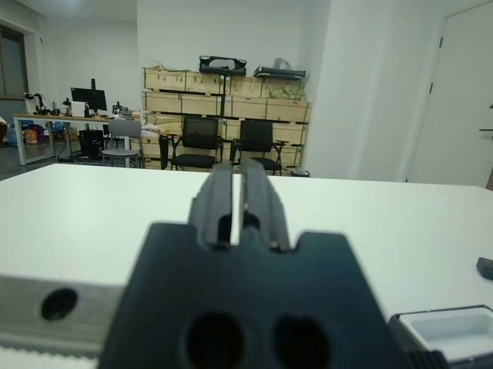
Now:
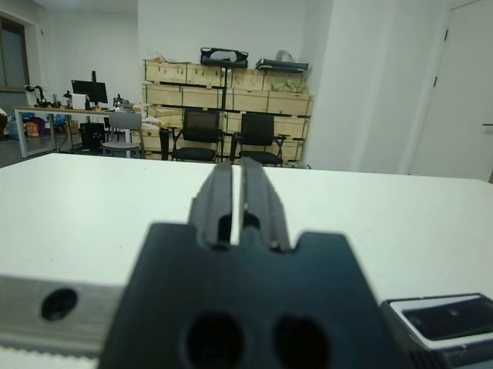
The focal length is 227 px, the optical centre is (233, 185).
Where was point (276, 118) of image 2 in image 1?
[274, 125]
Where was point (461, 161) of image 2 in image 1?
[458, 167]
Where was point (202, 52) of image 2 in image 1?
[201, 60]
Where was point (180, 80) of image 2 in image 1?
[179, 87]
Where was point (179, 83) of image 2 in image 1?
[178, 90]
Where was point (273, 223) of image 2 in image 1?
on the gripper
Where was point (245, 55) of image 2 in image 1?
[243, 63]
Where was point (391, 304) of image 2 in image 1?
[401, 317]
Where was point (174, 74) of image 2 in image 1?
[173, 81]
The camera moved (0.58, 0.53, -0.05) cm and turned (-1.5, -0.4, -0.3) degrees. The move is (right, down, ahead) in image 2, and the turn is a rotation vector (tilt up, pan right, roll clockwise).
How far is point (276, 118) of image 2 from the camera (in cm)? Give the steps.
Match in image 1: (274, 125)
Lens distortion: small
With the camera's turn undone = (274, 125) rotated by (1.5, 0.4, 0.3) degrees = (276, 119)
Parallax in y = 119 - 118 = 1 px, too small to triangulate
Estimated depth ≈ 277.3 cm
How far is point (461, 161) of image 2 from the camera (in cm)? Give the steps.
Match in image 1: (458, 167)
Lens distortion: too large to triangulate
Estimated depth ≈ 188.0 cm
